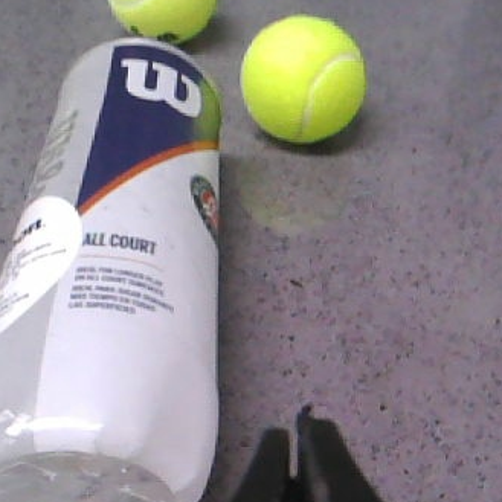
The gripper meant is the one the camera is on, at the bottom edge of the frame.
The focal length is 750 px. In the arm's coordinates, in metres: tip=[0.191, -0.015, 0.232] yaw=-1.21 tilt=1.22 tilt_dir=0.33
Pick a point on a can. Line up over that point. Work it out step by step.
Can: at (87, 414)
Going straight down, the gripper lands: below the picture
Error right in the picture: about -0.051 m
Error up in the picture: about 0.057 m
Picture right, in the arm's axes = (cos(yaw), sin(yaw)) = (cos(-1.21), sin(-1.21)) = (0.353, -0.936)
Picture up, in the arm's axes = (-sin(yaw), cos(yaw)) = (0.936, 0.353)
Move = error right * picture right + error up * picture up = -0.051 * (0.353, -0.936) + 0.057 * (0.936, 0.353) = (0.035, 0.068) m
New position = tip + move = (0.191, -0.015) + (0.035, 0.068) = (0.226, 0.053) m
Distance to move = sqrt(0.035^2 + 0.068^2) = 0.076 m
Lined up to begin with (within 0.02 m)? 0.076 >= 0.02, so no
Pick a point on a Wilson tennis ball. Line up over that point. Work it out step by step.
Wilson tennis ball: at (301, 80)
Going straight down, the gripper lands: below the picture
Error right in the picture: about 0.010 m
Error up in the picture: about 0.285 m
Picture right, in the arm's axes = (cos(yaw), sin(yaw)) = (cos(-1.21), sin(-1.21)) = (0.353, -0.936)
Picture up, in the arm's axes = (-sin(yaw), cos(yaw)) = (0.936, 0.353)
Move = error right * picture right + error up * picture up = 0.010 * (0.353, -0.936) + 0.285 * (0.936, 0.353) = (0.270, 0.091) m
New position = tip + move = (0.191, -0.015) + (0.270, 0.091) = (0.461, 0.076) m
Distance to move = sqrt(0.270^2 + 0.091^2) = 0.285 m
Lined up to begin with (within 0.02 m)? 0.285 >= 0.02, so no
